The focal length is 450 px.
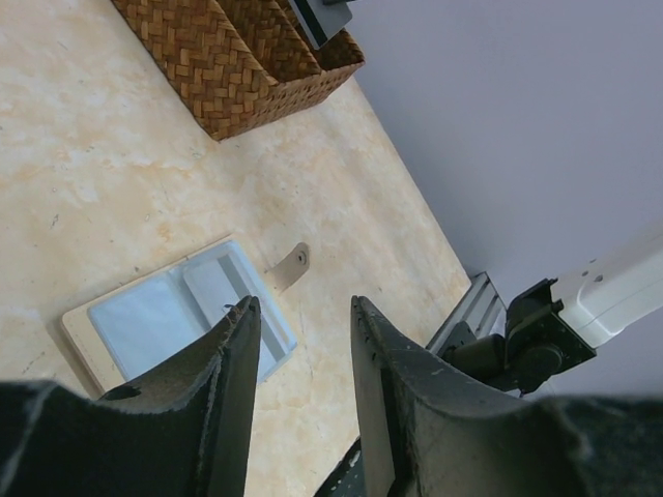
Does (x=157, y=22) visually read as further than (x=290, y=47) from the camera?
No

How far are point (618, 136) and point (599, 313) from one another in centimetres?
37.1

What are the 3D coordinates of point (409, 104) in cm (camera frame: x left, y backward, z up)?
(-13.4, -78.5, 25.1)

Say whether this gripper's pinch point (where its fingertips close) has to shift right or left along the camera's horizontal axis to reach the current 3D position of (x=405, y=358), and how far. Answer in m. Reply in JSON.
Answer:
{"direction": "right", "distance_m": 0.024}

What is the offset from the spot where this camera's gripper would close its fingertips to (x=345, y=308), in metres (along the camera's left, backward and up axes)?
(-0.022, -0.283, -0.038)

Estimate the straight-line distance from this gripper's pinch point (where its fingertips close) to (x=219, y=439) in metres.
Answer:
0.076

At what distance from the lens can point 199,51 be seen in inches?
13.83

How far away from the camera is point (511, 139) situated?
2.398ft

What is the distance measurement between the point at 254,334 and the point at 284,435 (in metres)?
0.215

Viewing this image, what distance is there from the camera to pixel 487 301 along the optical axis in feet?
2.447

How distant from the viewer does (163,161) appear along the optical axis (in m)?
0.330

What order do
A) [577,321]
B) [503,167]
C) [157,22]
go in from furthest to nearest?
[503,167], [577,321], [157,22]

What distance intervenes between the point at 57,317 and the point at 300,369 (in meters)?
0.181

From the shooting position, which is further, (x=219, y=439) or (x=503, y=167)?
(x=503, y=167)

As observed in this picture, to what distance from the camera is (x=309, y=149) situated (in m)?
0.516

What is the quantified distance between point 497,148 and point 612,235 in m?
0.217

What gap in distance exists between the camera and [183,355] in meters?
0.093

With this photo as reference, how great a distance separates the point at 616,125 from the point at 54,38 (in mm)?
705

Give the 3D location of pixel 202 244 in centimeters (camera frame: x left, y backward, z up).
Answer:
(9.6, -32.5, 0.3)

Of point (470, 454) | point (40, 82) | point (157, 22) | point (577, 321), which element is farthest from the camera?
point (577, 321)

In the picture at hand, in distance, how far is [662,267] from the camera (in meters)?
0.387

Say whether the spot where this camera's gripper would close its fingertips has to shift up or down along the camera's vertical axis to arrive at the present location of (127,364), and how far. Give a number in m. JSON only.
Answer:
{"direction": "down", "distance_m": 0.044}

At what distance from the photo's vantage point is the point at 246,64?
13.50 inches

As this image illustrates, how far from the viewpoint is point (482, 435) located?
0.147 feet

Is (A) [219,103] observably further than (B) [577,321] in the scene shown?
No

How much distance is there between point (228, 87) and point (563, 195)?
57.6 centimetres

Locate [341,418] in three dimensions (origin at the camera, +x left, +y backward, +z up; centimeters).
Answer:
(-0.7, -35.8, -13.6)
